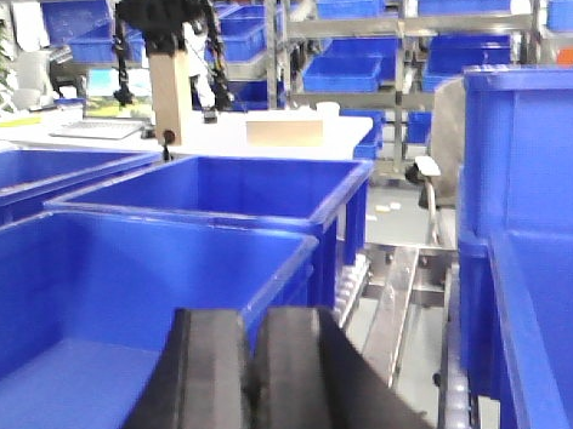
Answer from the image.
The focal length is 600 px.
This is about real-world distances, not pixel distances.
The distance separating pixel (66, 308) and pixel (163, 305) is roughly 12.0 cm.
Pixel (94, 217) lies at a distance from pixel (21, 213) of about 19.2 cm.
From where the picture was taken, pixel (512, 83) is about 54.4 cm away.
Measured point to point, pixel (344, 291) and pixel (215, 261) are 32.3 cm apart.
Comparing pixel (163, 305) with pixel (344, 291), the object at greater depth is pixel (344, 291).
